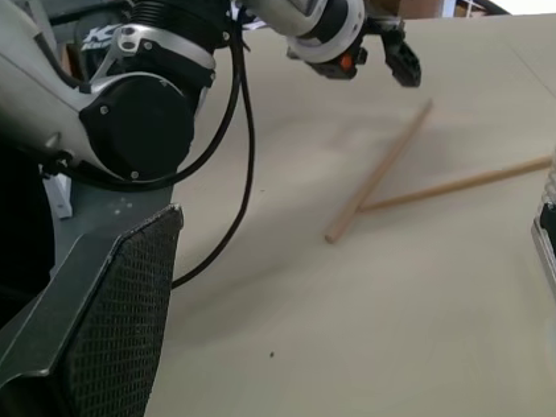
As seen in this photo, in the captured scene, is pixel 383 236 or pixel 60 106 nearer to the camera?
pixel 60 106

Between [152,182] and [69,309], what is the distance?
10.01 inches

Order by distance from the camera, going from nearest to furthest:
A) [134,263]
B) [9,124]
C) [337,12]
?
[134,263] → [9,124] → [337,12]

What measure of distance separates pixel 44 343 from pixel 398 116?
19.52 inches

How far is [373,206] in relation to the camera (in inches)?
16.61

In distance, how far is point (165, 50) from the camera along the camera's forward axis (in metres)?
0.300

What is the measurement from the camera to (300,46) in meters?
0.397

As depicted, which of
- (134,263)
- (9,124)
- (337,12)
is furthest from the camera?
(337,12)

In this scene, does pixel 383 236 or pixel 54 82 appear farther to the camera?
pixel 383 236

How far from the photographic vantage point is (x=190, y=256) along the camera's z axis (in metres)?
0.391

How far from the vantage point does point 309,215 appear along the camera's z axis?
420 mm

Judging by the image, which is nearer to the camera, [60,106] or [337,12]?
[60,106]

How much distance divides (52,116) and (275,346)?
7.42 inches

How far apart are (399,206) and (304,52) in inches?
5.71

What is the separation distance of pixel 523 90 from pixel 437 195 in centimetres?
21.5

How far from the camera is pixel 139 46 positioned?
0.971 ft

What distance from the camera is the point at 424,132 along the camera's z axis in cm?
49.9

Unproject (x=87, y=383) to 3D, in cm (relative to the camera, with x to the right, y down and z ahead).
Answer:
(-2.3, 2.1, 6.3)

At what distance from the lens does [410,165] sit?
463 millimetres

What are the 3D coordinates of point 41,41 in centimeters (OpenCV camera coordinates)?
(-12.5, -8.9, 27.3)

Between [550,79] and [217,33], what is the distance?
42.5 centimetres

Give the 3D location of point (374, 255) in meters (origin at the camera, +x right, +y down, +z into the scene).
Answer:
(0.071, 0.034, 0.385)

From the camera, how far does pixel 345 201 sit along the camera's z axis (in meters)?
0.431
